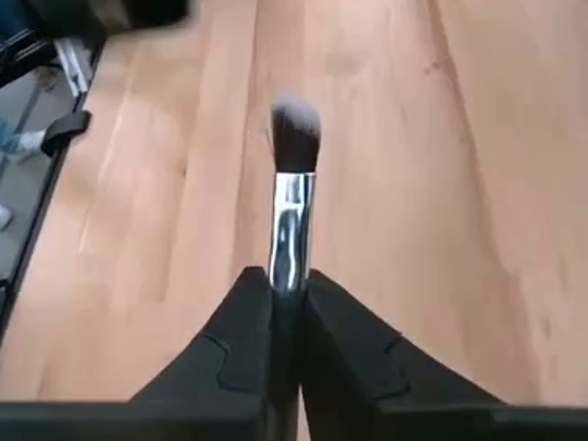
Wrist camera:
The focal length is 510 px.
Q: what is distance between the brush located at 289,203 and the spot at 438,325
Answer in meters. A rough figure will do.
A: 0.15 m
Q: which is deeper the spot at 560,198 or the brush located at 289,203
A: the spot at 560,198
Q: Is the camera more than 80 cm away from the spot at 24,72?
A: nope
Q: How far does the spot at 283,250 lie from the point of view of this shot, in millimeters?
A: 95 mm
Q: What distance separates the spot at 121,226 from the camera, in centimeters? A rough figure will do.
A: 36 cm
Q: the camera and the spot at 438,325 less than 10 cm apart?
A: nope
